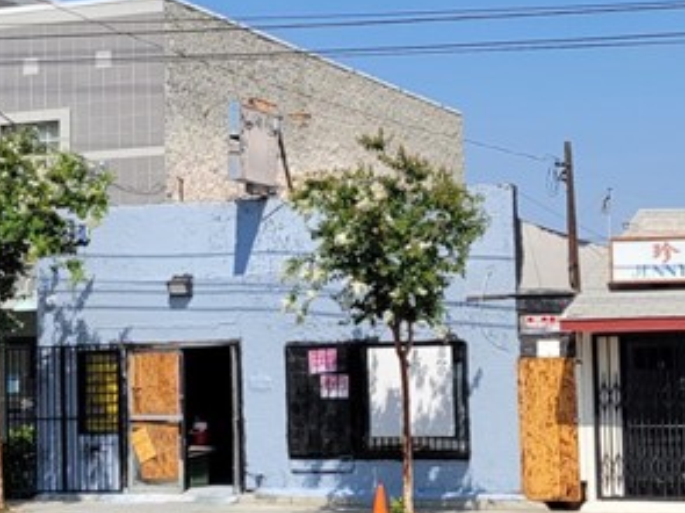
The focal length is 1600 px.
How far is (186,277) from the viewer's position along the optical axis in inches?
935

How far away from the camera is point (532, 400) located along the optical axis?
2166cm

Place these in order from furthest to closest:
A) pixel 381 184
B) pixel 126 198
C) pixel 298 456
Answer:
pixel 126 198 > pixel 298 456 > pixel 381 184

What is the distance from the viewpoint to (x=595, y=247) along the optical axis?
25.8 metres

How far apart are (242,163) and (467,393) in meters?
5.02

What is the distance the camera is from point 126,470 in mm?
24134

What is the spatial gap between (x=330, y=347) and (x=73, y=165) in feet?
14.5

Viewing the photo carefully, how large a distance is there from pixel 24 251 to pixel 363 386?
5.07 meters

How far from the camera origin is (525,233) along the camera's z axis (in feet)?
75.8

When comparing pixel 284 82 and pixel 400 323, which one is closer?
pixel 400 323

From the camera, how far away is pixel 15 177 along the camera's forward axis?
866 inches

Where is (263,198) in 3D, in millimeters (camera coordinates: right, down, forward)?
(-1161, -860, 23704)

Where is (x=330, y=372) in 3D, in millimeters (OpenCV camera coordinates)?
(-159, 1647, 22857)

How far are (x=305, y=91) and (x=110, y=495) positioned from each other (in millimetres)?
13056

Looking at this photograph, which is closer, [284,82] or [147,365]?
[147,365]

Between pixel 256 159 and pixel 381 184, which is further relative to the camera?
pixel 256 159

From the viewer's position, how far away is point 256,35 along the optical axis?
32.8 metres

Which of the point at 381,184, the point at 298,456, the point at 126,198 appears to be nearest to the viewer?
the point at 381,184

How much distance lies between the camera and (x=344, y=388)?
22.8m

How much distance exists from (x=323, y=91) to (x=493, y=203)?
1401 cm

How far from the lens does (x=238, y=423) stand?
925 inches

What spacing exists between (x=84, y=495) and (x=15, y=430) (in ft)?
6.45

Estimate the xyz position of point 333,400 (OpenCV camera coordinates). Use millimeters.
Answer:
(-126, 2045, 22900)
